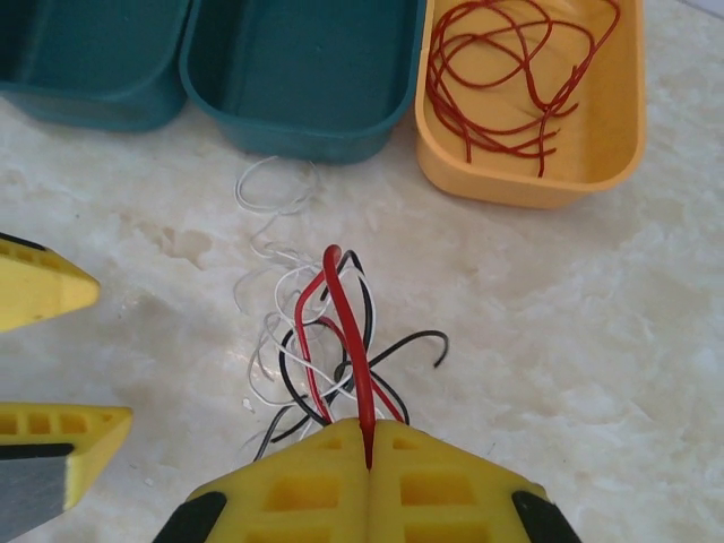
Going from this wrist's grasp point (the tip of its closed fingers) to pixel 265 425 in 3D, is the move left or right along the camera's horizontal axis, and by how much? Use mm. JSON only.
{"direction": "left", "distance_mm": 69}

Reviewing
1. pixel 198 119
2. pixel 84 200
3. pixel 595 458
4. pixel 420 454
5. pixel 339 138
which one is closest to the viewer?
pixel 420 454

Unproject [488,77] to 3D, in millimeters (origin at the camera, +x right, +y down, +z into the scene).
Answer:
(110, -173, 386)

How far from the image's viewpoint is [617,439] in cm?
32.3

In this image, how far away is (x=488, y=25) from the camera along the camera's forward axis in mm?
398

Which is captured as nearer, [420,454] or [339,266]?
[420,454]

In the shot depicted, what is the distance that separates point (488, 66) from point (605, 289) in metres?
0.215

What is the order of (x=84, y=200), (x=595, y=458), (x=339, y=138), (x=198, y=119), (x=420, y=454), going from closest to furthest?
(x=420, y=454) < (x=339, y=138) < (x=595, y=458) < (x=84, y=200) < (x=198, y=119)

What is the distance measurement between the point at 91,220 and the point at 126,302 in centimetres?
7.3

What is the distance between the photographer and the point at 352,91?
376 millimetres

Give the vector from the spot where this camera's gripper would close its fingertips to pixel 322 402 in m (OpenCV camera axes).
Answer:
(-0.028, 0.053, 0.220)

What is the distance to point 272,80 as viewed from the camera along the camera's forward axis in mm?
374

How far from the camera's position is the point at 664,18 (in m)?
0.418

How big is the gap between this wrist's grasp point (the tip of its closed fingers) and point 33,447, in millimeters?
134

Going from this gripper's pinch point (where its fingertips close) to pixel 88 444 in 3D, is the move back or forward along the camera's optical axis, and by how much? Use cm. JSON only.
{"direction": "forward", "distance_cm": 7.7}

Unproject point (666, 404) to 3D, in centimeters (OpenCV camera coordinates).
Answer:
(22.9, 9.6, 33.1)

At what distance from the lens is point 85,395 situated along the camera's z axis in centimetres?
30.9

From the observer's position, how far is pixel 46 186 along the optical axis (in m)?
0.344

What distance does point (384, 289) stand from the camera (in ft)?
1.116

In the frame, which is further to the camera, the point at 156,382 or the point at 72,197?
the point at 72,197

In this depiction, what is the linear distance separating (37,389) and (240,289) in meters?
0.155

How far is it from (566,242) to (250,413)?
0.908ft

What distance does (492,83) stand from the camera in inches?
14.75

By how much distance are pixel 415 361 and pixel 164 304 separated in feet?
0.624

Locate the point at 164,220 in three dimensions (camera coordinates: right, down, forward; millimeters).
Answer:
(-153, -44, 343)

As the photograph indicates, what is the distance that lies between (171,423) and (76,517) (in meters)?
0.081

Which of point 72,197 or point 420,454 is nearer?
point 420,454
